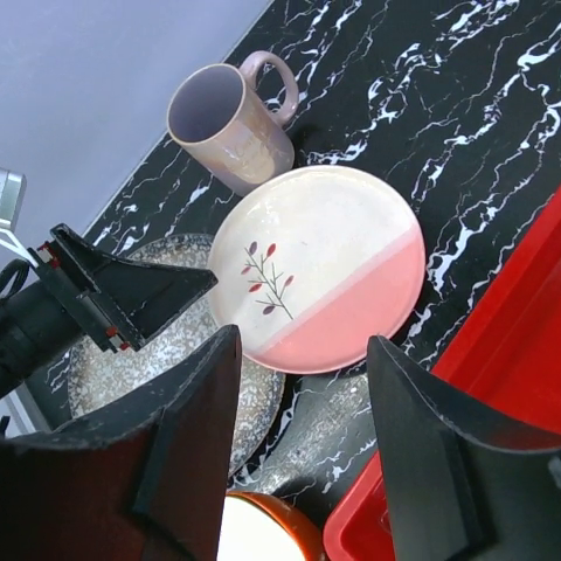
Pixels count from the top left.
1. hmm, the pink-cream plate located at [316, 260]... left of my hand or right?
Right, as far as I can tell.
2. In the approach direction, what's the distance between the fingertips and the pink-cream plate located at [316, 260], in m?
It's 0.22 m.
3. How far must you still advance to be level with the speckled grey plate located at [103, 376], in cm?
Something like 17 cm.
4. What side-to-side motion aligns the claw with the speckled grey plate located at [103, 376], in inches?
It's 9 in left.
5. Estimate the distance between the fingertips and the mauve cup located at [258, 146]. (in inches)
13 in.
